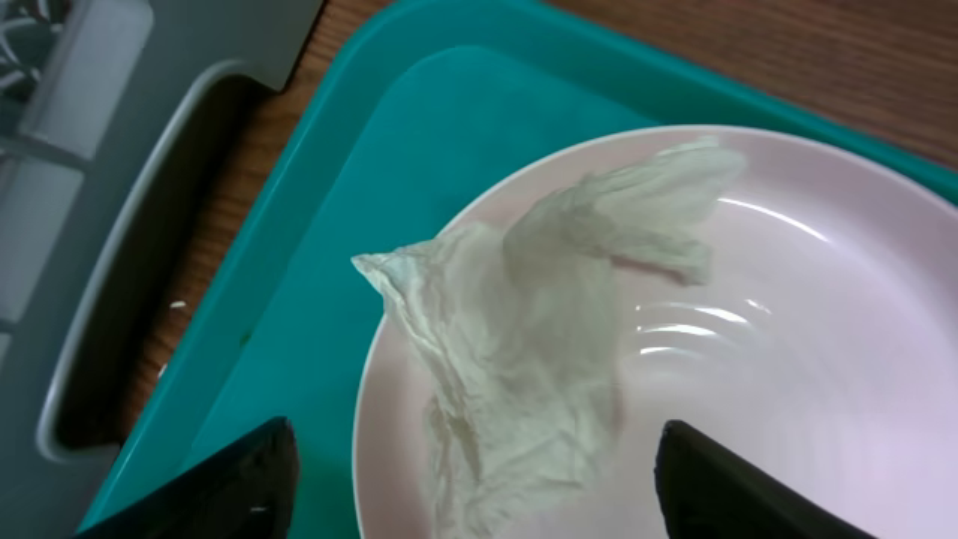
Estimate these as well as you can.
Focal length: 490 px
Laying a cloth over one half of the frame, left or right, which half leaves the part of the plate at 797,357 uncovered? Left.
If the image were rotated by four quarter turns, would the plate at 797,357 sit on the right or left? Right.
